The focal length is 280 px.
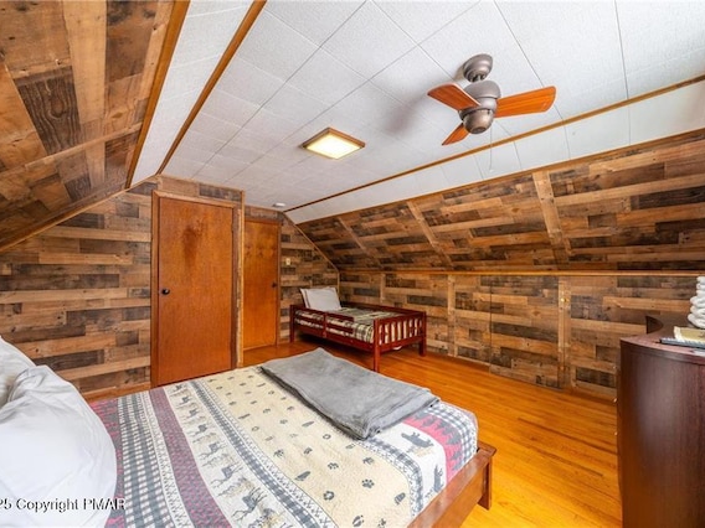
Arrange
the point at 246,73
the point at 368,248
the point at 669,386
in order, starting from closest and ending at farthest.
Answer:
1. the point at 669,386
2. the point at 246,73
3. the point at 368,248

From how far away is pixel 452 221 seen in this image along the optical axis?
128 inches

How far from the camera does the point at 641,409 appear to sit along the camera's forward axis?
3.94 feet

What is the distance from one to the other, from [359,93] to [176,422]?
2.03 metres

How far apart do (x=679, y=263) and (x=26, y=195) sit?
476 cm

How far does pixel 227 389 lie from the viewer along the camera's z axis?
1.84m

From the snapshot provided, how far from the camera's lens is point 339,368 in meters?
2.11

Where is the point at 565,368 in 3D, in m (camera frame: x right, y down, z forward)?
(2.27, 1.11, 2.92)

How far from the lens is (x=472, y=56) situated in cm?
136

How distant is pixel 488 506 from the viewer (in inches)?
60.6

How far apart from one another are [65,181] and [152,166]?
3.15 ft

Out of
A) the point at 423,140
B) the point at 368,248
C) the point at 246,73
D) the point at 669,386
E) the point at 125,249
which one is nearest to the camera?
the point at 669,386

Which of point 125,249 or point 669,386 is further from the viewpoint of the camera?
point 125,249

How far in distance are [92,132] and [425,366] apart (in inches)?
147

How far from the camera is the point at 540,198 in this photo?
2505 mm

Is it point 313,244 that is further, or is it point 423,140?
point 313,244

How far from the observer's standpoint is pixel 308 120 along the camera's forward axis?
6.47ft

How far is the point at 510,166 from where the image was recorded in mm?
2399

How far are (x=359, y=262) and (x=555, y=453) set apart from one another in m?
3.68

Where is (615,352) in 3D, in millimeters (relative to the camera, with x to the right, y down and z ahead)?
(2548, 856, 2643)

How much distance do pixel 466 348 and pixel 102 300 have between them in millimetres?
4176

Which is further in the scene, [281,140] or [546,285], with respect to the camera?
[546,285]

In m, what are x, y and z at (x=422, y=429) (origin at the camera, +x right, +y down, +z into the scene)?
(0.35, 0.82, 1.39)
